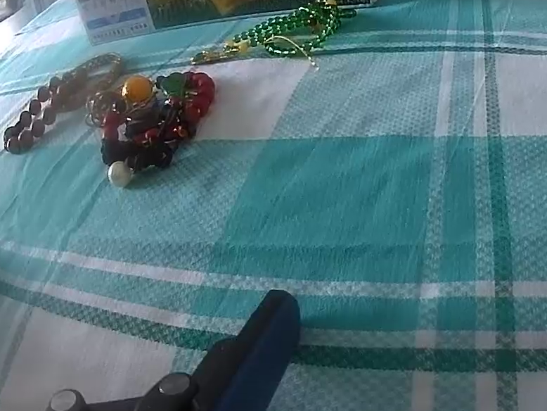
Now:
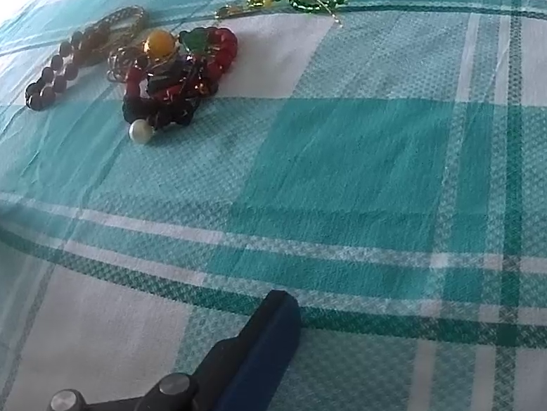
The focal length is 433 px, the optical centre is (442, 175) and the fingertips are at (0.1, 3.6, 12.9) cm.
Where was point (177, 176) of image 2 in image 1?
[157, 218]
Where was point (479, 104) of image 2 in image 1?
[459, 137]
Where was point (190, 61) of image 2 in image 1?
[169, 105]
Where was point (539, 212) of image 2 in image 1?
[527, 237]
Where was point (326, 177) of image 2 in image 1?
[309, 214]
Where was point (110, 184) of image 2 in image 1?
[89, 228]
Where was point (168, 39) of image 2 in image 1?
[146, 84]
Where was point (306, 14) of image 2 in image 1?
[282, 58]
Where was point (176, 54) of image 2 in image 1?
[154, 98]
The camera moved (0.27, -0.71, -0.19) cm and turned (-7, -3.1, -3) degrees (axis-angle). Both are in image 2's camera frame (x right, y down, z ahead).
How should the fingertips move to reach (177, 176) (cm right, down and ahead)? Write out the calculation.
Same point in image 1: (157, 218)
Lens distortion: too large to triangulate
Depth ~ 15.1 cm
Right of the camera ~ -10.6 cm
Down from the camera ~ 0.0 cm
From the fingertips = (right, down, depth) - fingertips = (-10.6, 0.0, 15.1) - (0.1, 3.6, 12.9) = (-10.7, -3.6, 2.2) cm
Between the fingers? no
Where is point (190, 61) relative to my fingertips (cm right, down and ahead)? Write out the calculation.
Same point in image 1: (169, 105)
Lens distortion: too large to triangulate
Depth ~ 18.4 cm
Right of the camera ~ -12.5 cm
Down from the camera ~ -5.6 cm
From the fingertips = (right, down, depth) - fingertips = (-12.5, -5.6, 18.4) - (0.1, 3.6, 12.9) = (-12.6, -9.2, 5.5) cm
Between the fingers? no
